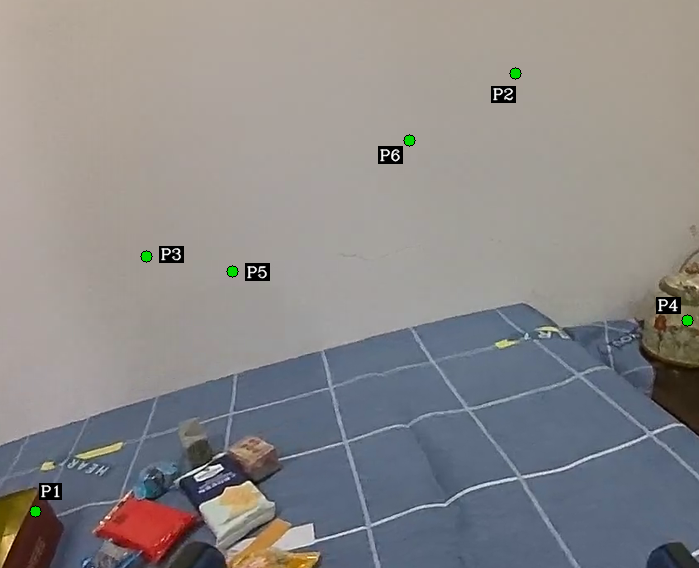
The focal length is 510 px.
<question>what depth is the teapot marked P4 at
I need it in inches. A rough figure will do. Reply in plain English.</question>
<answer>Around 22 inches.</answer>
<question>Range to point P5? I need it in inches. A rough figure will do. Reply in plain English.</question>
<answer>It's about 26 inches away.</answer>
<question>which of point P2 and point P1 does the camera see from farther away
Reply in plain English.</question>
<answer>Point P2 is deeper.</answer>
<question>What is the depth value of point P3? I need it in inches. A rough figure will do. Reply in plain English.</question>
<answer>26 inches.</answer>
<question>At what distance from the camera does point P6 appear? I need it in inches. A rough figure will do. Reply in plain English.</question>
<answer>26 inches, roughly.</answer>
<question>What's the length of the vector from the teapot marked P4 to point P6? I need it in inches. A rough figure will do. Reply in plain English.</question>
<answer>Looks like 17 inches.</answer>
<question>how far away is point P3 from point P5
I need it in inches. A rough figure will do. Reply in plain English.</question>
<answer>Around 5 inches.</answer>
